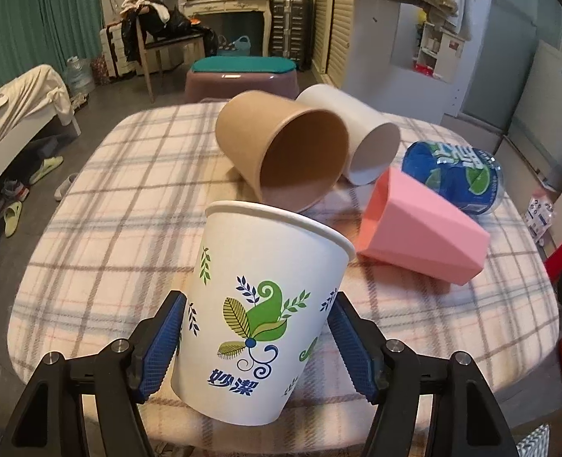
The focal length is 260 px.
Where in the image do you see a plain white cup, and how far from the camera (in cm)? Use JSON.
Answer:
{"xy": [353, 133], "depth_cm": 19.4}

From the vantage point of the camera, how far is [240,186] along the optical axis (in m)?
0.228

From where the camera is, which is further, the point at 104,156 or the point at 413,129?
the point at 413,129

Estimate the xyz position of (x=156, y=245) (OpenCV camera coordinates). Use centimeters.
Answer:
(-9.7, 1.3, 18.1)

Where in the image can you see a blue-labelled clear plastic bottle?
[456, 174]

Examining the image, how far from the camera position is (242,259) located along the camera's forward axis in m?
0.084

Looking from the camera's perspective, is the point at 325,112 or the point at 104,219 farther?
the point at 104,219

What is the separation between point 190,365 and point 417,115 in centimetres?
145.4

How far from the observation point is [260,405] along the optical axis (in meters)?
0.080

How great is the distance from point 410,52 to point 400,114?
2179 millimetres

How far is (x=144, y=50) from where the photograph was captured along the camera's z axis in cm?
117.9

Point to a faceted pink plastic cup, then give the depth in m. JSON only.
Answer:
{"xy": [419, 232], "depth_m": 0.144}

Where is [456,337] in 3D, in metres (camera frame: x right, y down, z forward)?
(0.135, 0.081, 0.146)

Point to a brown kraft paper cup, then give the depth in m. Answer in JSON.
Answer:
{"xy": [282, 145], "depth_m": 0.239}

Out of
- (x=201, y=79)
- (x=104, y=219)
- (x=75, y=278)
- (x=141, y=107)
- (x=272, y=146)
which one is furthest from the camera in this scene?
(x=141, y=107)

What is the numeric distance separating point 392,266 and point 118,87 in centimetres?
265.3

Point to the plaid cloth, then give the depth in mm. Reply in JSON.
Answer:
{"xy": [100, 236], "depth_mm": 180}

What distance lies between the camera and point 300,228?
0.086m

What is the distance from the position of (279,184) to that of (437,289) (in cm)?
16.3

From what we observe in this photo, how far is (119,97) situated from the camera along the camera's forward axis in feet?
5.298

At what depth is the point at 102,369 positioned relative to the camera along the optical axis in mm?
55

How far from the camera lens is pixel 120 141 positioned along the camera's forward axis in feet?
0.888
